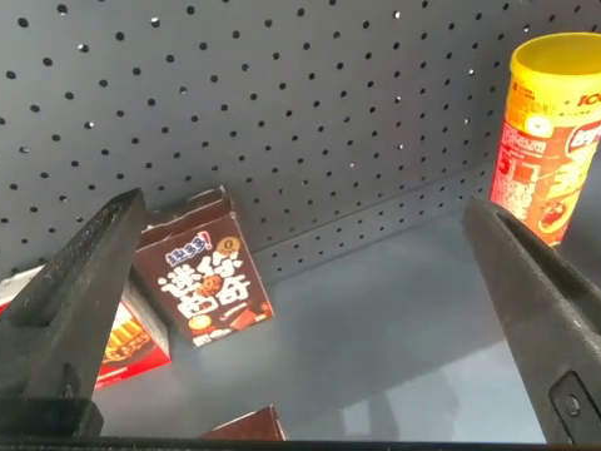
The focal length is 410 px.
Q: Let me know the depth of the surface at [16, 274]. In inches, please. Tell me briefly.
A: 13.4 in, roughly.
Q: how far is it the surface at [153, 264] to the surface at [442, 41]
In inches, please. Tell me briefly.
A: Close to 12.1 in.
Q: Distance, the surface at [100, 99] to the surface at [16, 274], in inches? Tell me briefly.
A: Roughly 7.0 in.
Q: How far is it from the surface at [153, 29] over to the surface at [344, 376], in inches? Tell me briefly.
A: approx 12.5 in
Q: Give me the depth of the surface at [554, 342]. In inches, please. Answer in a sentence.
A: I'd say 3.3 in.
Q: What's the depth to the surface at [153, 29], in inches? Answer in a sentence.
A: I'd say 10.7 in.
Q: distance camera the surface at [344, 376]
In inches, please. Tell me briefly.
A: 14.6 in, roughly.
